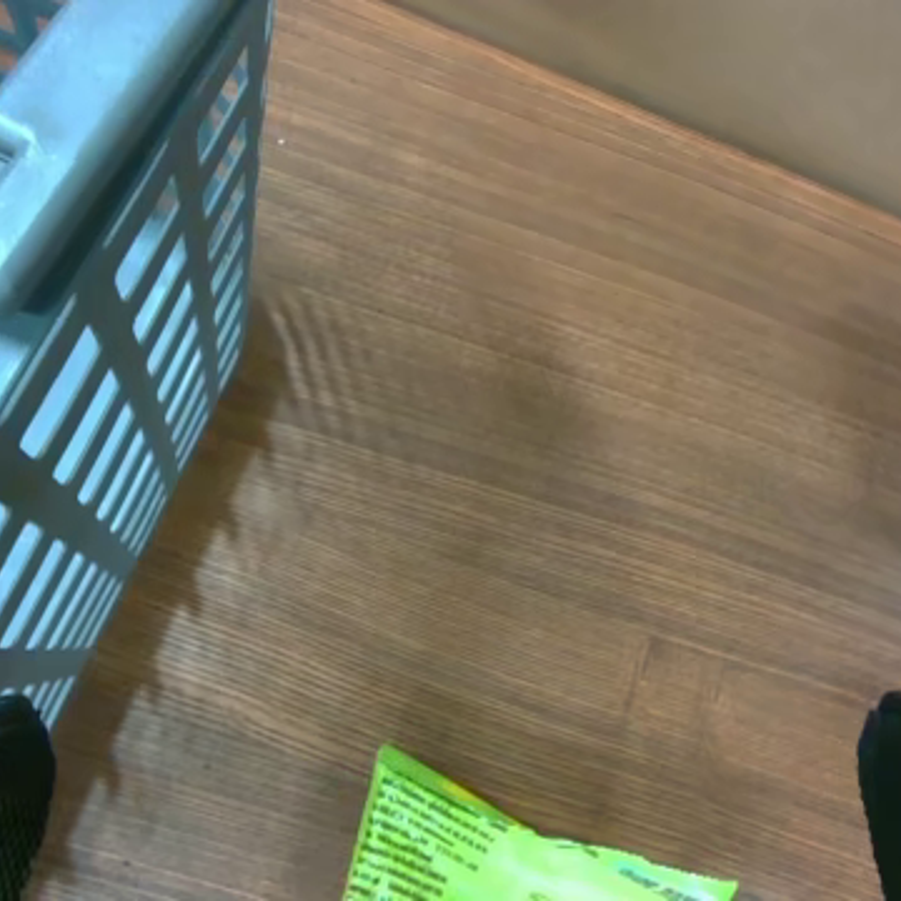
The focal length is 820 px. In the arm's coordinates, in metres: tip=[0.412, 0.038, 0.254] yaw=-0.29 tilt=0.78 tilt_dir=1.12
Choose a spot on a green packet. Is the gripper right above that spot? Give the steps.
Green packet: at (444, 849)
Going straight down, the gripper lands at: (356, 721)
Offset right in the picture: about 0.034 m
Offset up in the picture: about -0.046 m
Picture right, in the arm's axes = (cos(yaw), sin(yaw)) = (cos(-0.29), sin(-0.29)) = (0.958, -0.286)
Picture up, in the arm's axes = (-sin(yaw), cos(yaw)) = (0.286, 0.958)
Move = offset right * picture right + offset up * picture up = 0.034 * (0.958, -0.286) + (-0.046) * (0.286, 0.958) = (0.019, -0.054) m
Goal = tip + move = (0.412, 0.038) + (0.019, -0.054) = (0.431, -0.016) m
Length of the move = sqrt(0.019^2 + (-0.054)^2) = 0.057 m
Lined up (within 0.02 m)? 0.057 >= 0.02, so no
